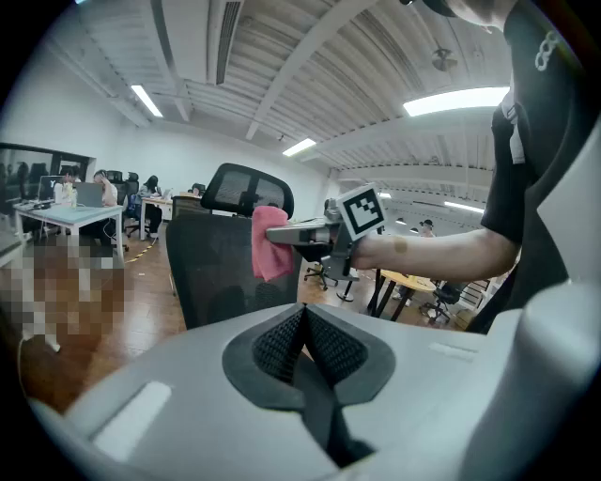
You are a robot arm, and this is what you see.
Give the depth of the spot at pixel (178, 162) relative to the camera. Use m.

2.49 m

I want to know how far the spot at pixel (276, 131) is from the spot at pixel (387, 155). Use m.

2.62 m

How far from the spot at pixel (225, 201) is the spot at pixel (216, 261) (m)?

0.20 m

